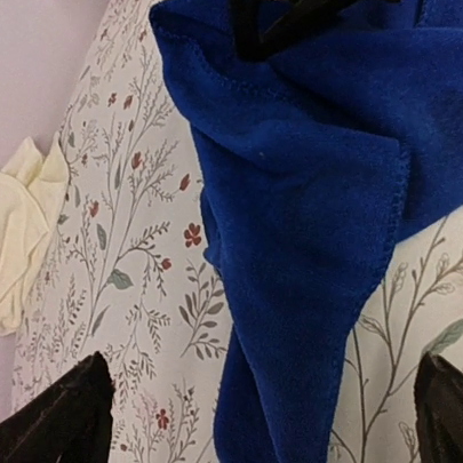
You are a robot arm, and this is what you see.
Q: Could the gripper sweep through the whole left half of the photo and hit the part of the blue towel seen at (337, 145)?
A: No
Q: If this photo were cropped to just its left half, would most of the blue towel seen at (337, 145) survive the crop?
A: No
